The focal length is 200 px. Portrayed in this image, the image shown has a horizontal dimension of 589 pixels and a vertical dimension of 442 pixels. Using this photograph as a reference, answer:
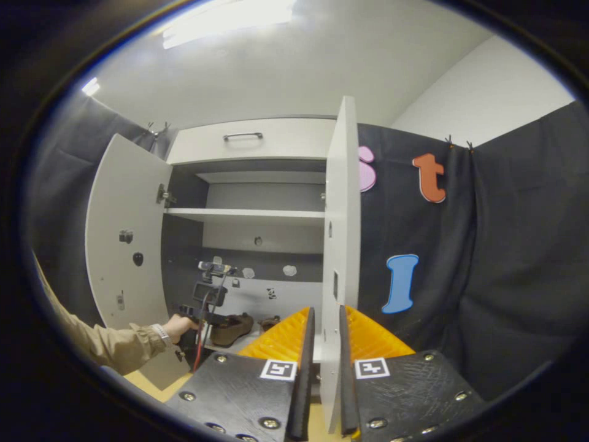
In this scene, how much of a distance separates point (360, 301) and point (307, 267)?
0.250m

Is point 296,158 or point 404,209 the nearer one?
point 296,158

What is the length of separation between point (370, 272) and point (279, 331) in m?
0.640

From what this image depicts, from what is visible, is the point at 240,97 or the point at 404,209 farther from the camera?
the point at 240,97

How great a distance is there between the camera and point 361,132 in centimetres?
73.8

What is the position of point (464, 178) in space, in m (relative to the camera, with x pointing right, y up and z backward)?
(0.807, 0.246, -0.675)

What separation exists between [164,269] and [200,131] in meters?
0.469

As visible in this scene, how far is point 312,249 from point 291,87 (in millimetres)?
1565

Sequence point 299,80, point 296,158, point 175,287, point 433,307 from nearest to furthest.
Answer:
point 296,158, point 175,287, point 433,307, point 299,80

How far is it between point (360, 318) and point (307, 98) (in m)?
1.926

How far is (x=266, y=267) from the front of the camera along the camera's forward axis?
707mm

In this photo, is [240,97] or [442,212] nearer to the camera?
[442,212]

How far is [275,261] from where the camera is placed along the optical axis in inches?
27.85

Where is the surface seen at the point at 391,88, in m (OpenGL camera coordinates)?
(0.776, 1.349, -1.213)

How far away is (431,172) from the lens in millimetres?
693

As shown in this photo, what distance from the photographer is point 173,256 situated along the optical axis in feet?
1.779

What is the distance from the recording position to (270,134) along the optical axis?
475mm

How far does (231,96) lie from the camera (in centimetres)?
140.6

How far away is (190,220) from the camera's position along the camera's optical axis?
644 millimetres

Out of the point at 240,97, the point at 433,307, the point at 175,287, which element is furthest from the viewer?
the point at 240,97

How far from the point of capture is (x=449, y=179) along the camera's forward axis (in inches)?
26.85

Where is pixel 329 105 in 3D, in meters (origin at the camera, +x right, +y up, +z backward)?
(0.284, 1.260, -1.570)

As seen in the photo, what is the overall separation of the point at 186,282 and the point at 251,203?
41.4 centimetres
